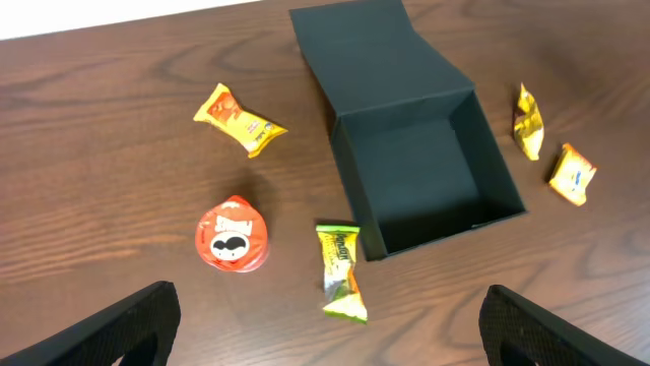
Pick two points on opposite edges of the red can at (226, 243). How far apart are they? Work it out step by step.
True size ≈ 7.1 cm
Edge pixels: (202, 259), (263, 220)
Apparent size = √((263 − 202)² + (259 − 220)²) = 72 px
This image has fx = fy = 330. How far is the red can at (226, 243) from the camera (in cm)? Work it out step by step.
Distance = focal length × true size / apparent size = 330 × 7.1 / 72 = 32.5 cm
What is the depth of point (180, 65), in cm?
49.5
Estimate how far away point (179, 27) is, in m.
0.513
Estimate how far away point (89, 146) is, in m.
0.446
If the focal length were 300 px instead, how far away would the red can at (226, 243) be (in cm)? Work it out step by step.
Distance = focal length × true size / apparent size = 300 × 7.1 / 72 = 29.6 cm
